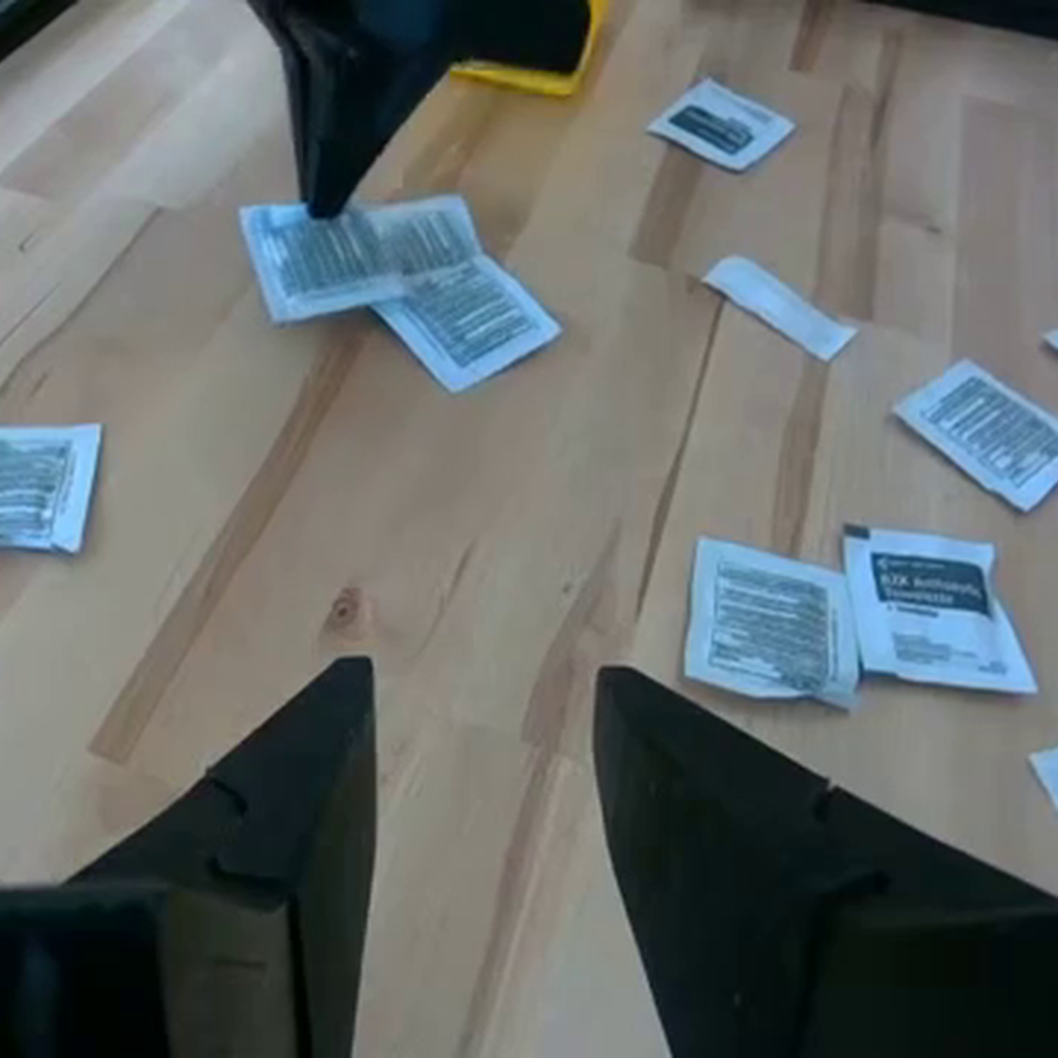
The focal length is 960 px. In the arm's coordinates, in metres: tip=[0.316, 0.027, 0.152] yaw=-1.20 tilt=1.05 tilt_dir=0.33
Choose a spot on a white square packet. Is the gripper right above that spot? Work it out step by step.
White square packet: pixel (936, 627)
Spot straight below the gripper: (409, 1024)
Error right in the picture ≈ 0.160 m
Error up in the picture ≈ 0.110 m
Picture right, in the arm's axes = (cos(yaw), sin(yaw)) = (cos(-1.20), sin(-1.20)) = (0.362, -0.932)
Picture up, in the arm's axes = (-sin(yaw), cos(yaw)) = (0.932, 0.362)
Move = error right × picture right + error up × picture up = 0.160 × (0.362, -0.932) + 0.110 × (0.932, 0.362) = (0.160, -0.109) m
Target = tip + move = (0.316, 0.027) + (0.160, -0.109) = (0.476, -0.082) m
Length of the move = √(0.160² + (-0.109)²) = 0.194 m
Lined up (within 0.02 m)? 0.194 ≥ 0.02, so no
